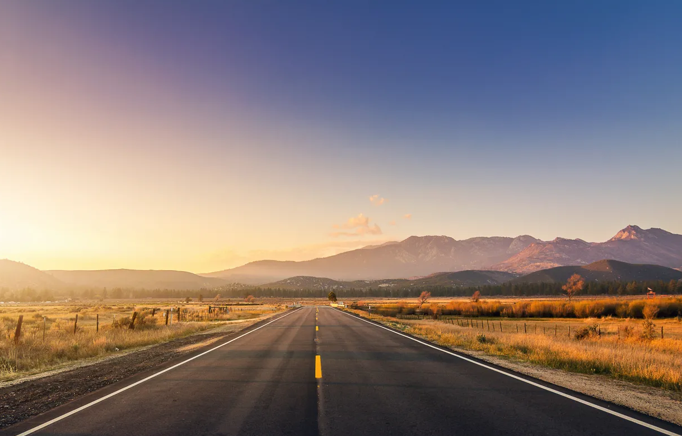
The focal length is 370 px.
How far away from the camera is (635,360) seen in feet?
37.9

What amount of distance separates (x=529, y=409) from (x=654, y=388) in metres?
4.56

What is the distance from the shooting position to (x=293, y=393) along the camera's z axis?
7.67m

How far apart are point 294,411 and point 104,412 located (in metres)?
3.50

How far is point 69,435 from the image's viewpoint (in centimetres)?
537

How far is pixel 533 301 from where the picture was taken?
7708 centimetres

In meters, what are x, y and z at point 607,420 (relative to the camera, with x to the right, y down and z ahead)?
(4.32, 3.29, 5.99)

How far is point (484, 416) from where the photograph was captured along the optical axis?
20.1 ft

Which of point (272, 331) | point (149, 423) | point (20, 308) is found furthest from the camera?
point (20, 308)

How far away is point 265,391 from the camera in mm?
7835

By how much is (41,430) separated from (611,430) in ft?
28.9

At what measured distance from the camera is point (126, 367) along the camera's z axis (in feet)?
36.9

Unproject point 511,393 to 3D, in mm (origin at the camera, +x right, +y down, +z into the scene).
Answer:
(3582, 3713, 7735)

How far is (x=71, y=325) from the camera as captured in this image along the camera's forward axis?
29892 mm

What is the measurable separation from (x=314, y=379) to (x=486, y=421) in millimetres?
4468

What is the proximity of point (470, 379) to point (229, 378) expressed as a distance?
240 inches

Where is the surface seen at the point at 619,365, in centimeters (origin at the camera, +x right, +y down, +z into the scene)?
(802, 430, 1073)

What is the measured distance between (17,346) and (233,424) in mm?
15337

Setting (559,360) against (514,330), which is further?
(514,330)

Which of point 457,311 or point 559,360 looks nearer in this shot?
point 559,360

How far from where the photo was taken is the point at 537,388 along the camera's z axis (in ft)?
26.8

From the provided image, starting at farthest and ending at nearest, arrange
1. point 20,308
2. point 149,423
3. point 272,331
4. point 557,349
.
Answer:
point 20,308, point 272,331, point 557,349, point 149,423

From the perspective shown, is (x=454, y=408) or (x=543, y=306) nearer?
(x=454, y=408)
